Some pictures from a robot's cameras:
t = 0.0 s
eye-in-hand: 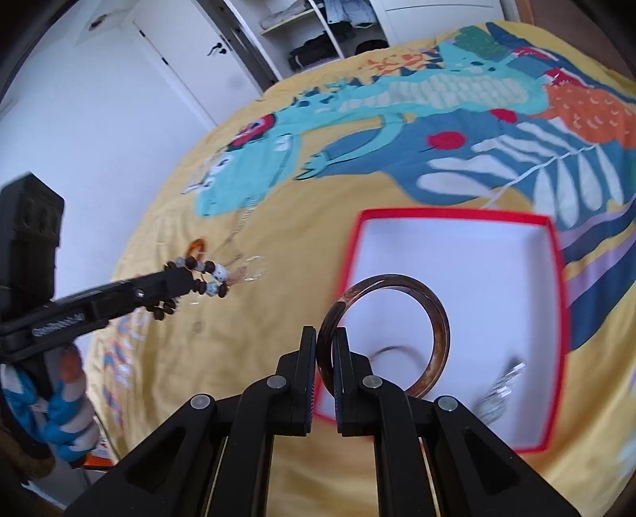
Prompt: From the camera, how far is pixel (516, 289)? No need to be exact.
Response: 18 centimeters

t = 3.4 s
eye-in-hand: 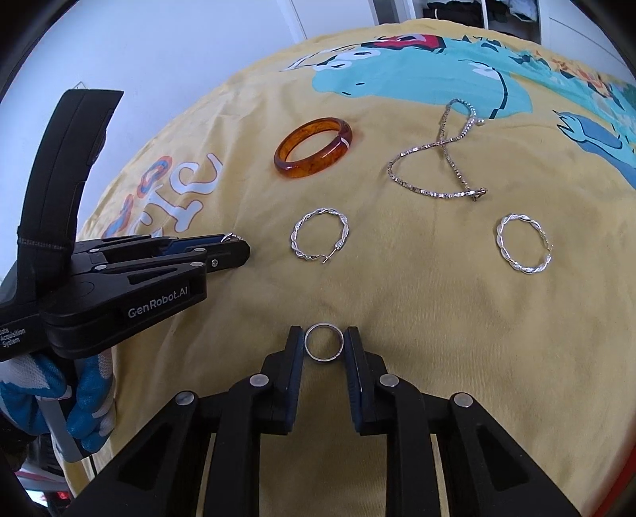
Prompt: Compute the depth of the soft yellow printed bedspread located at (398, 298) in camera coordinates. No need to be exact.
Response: 12 centimeters

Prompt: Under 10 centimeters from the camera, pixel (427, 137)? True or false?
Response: False

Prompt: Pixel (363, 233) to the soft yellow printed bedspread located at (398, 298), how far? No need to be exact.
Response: 4 centimeters

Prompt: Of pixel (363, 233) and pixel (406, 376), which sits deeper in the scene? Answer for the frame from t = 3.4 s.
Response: Pixel (363, 233)

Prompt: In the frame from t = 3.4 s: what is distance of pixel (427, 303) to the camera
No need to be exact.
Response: 11 centimeters

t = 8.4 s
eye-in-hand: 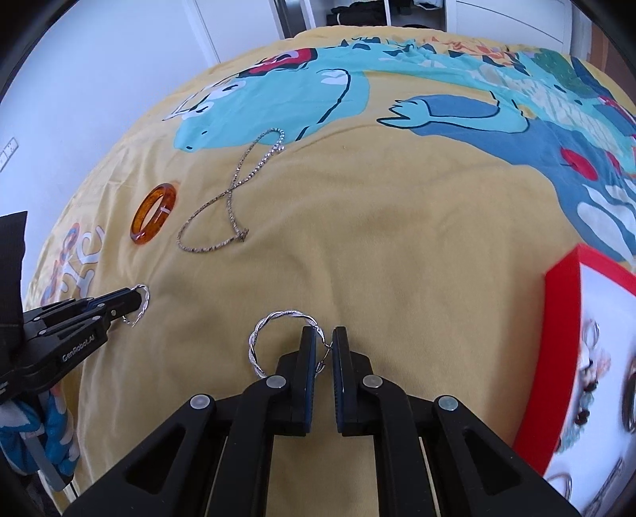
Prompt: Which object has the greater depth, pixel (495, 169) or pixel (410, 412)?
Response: Pixel (495, 169)

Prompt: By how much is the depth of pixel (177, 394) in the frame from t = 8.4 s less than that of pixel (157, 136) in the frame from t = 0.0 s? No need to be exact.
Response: 136 centimeters

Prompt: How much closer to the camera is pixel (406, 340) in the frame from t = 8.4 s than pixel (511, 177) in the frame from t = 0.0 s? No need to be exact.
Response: 10 centimeters

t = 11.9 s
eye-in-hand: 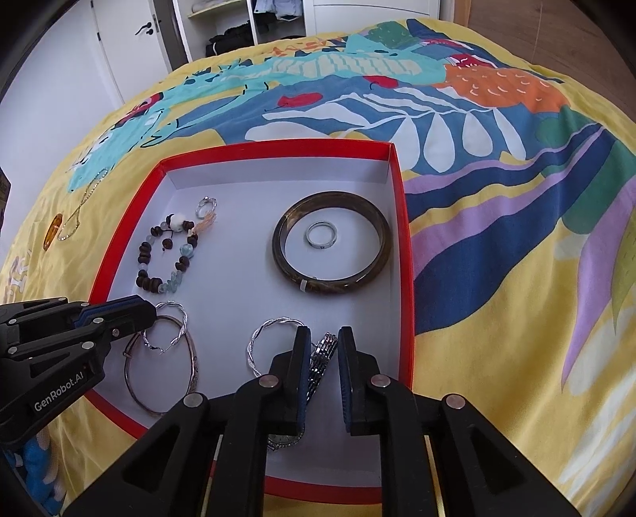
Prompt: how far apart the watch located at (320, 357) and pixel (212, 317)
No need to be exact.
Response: 7 centimeters

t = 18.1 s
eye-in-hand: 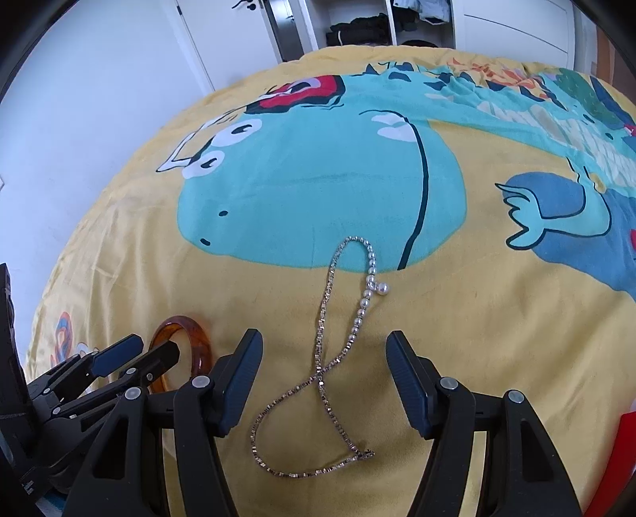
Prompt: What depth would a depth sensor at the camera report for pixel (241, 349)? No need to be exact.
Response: 10 centimeters

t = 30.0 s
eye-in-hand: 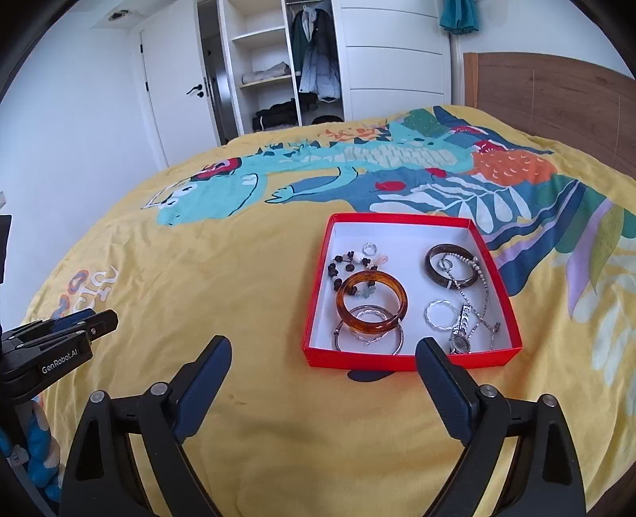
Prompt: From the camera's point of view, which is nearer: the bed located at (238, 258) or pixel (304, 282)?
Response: Pixel (304, 282)

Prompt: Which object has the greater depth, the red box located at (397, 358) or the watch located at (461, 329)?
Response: The watch

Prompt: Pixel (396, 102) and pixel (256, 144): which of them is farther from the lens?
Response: Pixel (396, 102)

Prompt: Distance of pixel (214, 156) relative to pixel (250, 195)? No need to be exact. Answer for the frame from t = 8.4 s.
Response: 10 centimeters

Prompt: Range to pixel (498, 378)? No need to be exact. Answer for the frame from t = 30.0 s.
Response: 17 centimeters

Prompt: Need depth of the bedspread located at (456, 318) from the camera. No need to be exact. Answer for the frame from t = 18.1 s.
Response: 13 centimeters

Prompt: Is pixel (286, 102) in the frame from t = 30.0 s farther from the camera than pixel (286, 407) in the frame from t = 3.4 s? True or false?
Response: True

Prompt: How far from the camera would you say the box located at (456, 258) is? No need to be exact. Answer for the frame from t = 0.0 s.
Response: 22 centimeters

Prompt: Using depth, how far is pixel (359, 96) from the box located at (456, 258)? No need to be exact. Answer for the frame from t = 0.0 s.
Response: 50 centimeters

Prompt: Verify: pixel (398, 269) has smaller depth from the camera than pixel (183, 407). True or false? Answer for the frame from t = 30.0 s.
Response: False

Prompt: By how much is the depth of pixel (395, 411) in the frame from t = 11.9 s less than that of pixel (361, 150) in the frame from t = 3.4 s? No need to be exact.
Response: 11 centimeters

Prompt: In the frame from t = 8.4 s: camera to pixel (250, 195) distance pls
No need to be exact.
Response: 19 centimeters

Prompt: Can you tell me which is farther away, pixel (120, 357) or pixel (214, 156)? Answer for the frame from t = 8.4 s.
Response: Pixel (214, 156)

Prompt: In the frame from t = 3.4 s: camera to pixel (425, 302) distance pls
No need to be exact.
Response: 11 centimeters

